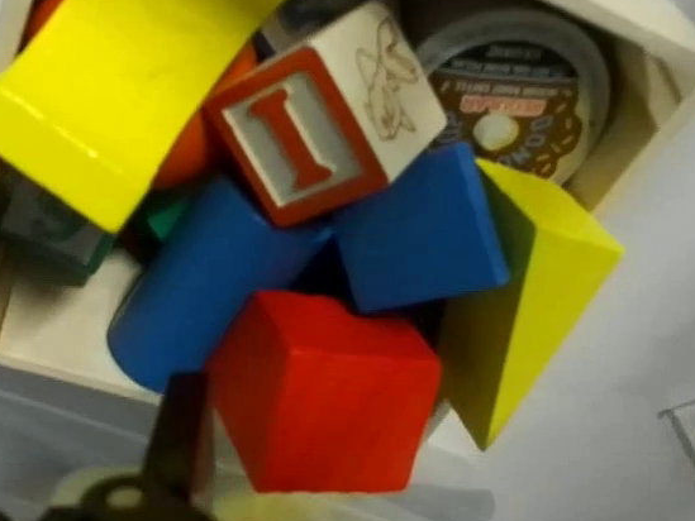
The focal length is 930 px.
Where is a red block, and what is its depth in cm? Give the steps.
Position in the image: (325, 392)
Edge pixels: (324, 297), (324, 492)
Apparent span = 492 - 297 = 195 px
Real span: about 4.2 cm
Depth = focal length * real span / apparent span = 930 * 4.2 / 195 = 20.0 cm
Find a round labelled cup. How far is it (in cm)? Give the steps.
Position in the image: (525, 90)
Edge pixels: (456, 128), (601, 53)
Apparent span = sqrt((601 - 456)^2 + (128 - 53)^2) = 163 px
Real span: about 3.3 cm
Depth = focal length * real span / apparent span = 930 * 3.3 / 163 = 18.8 cm
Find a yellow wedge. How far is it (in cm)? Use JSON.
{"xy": [546, 285], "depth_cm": 18.3}
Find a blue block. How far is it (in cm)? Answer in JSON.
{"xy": [423, 233], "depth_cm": 18.7}
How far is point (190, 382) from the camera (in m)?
0.148
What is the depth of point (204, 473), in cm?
14.0
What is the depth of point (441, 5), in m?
0.187
